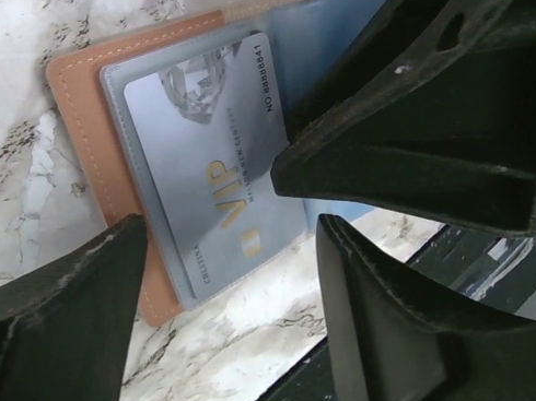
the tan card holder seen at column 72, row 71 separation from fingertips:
2.6 inches
